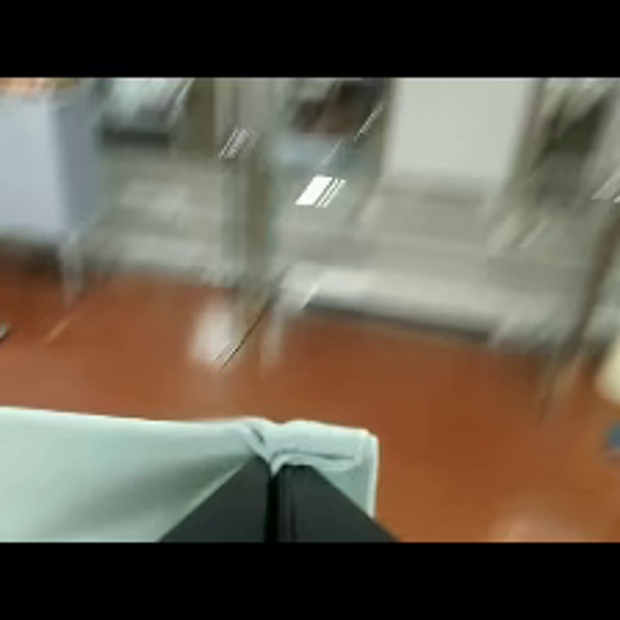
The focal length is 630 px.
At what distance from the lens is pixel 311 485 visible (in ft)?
0.538

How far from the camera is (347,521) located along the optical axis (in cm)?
14.1

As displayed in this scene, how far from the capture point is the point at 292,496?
0.526 feet

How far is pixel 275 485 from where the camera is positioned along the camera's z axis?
178 millimetres
